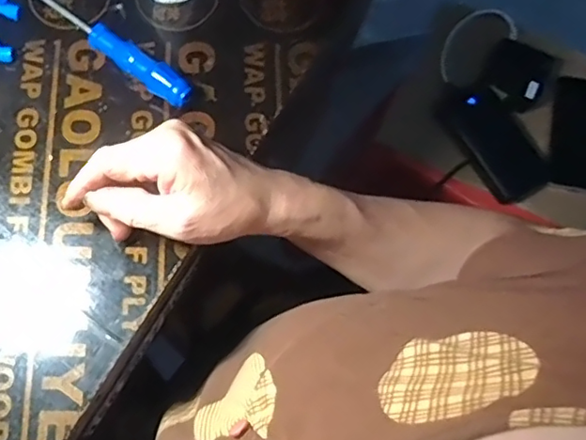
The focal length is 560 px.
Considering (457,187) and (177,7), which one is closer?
(177,7)

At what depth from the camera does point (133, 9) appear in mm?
426

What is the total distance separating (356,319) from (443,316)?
0.043 meters

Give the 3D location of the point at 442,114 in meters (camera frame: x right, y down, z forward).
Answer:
(0.191, -0.137, 0.810)

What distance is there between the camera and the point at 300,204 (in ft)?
1.163

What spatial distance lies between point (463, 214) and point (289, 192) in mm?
138

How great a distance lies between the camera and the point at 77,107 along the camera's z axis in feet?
1.286

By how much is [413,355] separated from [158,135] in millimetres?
179

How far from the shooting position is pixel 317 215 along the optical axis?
36.1 cm

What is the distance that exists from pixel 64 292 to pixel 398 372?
36.6cm

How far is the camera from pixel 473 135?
2.647 feet

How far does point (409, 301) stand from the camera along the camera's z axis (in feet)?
0.974

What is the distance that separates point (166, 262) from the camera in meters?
0.366

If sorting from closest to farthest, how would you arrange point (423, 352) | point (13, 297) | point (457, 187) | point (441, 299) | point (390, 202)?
point (423, 352) < point (441, 299) < point (390, 202) < point (13, 297) < point (457, 187)

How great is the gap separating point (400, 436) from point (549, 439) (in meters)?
0.049

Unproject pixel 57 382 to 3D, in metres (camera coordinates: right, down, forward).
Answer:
(-0.147, 0.102, 0.328)

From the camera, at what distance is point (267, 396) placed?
28.6 cm

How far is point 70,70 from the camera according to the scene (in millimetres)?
400

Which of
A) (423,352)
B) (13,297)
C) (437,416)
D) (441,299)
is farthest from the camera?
(13,297)

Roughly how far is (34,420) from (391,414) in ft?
0.714

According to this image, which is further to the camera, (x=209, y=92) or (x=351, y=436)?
(x=209, y=92)

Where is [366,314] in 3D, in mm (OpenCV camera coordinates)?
(36, 50, 302)

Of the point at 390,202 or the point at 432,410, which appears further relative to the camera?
the point at 390,202
